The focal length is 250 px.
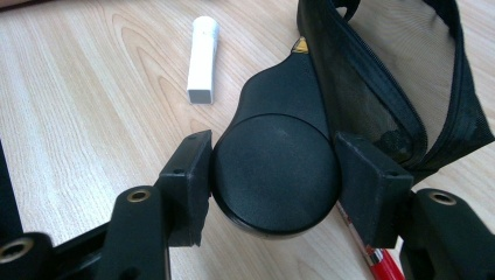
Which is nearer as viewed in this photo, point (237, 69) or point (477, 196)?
point (477, 196)

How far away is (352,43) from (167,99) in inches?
5.85

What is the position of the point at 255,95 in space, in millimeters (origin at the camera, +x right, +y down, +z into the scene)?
(4, -22, 128)

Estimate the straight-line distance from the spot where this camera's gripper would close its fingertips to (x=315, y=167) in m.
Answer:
0.026

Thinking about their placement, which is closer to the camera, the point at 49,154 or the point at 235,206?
the point at 235,206

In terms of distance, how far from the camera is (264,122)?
10.0 cm

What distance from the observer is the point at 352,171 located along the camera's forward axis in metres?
0.085

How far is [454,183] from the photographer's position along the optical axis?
0.606 ft

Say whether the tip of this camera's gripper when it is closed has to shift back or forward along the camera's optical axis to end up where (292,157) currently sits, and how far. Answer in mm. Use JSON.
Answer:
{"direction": "back", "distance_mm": 19}

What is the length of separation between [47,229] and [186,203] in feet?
0.456

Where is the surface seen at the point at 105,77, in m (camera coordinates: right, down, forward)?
(-0.127, -0.056, 0.227)

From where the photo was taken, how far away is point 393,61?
0.846 feet

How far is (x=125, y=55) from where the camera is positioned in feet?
0.800

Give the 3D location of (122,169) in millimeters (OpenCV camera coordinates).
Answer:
(-87, 21, 178)

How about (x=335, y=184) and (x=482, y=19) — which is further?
(x=482, y=19)

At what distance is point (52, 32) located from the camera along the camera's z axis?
0.258 meters

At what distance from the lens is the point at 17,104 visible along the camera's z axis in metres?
0.205

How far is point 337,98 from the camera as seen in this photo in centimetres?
14.5

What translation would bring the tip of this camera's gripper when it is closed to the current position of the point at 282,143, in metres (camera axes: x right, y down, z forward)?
(0.004, -0.005, -0.017)

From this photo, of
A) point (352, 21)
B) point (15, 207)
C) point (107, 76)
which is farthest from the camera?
point (352, 21)

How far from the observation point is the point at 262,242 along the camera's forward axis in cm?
15.6

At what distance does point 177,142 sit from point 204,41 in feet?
0.314

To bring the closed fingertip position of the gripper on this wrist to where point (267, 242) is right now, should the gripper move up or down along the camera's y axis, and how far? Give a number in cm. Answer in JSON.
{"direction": "down", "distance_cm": 5.7}

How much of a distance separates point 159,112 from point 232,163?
0.136 meters

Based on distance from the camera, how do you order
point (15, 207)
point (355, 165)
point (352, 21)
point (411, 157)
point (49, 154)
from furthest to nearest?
point (352, 21) > point (49, 154) > point (15, 207) > point (411, 157) > point (355, 165)

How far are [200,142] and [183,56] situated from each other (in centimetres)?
18.1

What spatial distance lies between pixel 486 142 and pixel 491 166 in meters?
0.088
